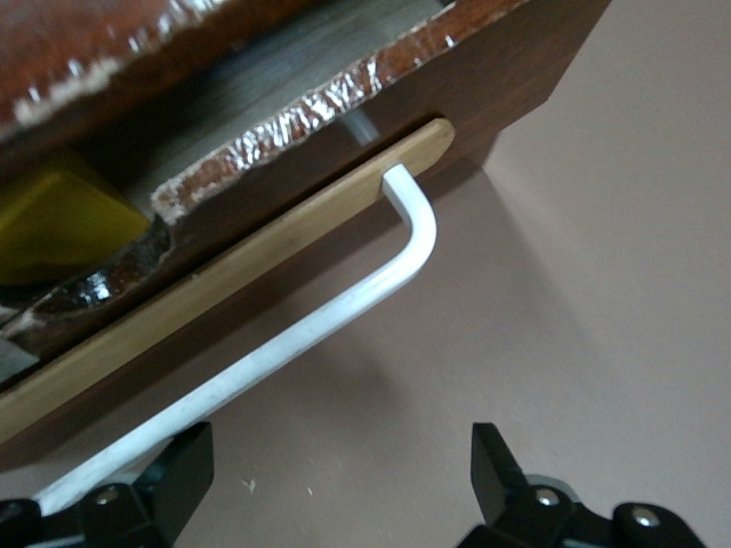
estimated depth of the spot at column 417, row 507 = 257 mm
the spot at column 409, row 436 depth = 266 mm
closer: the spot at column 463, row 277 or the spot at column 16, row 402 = the spot at column 16, row 402
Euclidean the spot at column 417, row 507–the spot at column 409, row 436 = 40 mm
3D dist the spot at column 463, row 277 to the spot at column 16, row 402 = 230 mm
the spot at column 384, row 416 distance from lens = 269 mm
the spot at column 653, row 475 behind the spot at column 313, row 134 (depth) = 138 mm
